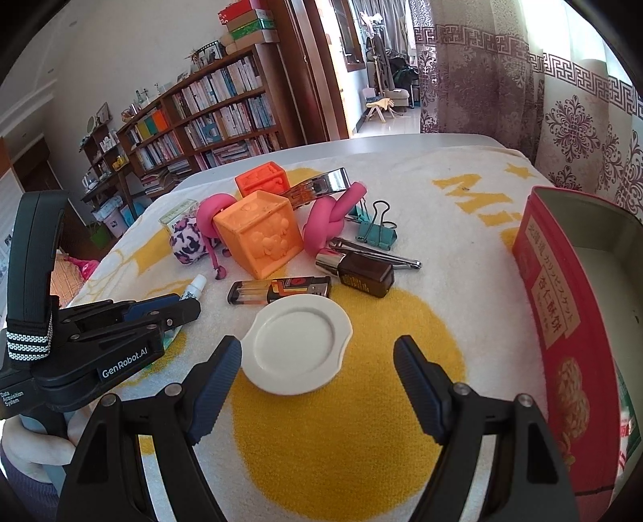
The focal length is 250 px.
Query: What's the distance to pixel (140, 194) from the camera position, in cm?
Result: 208.1
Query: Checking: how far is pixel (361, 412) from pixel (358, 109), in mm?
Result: 3422
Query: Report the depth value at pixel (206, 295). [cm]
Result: 21.0
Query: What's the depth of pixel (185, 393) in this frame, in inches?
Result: 2.7
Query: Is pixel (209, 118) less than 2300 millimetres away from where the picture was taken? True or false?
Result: True
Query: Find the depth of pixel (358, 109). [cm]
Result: 266.1
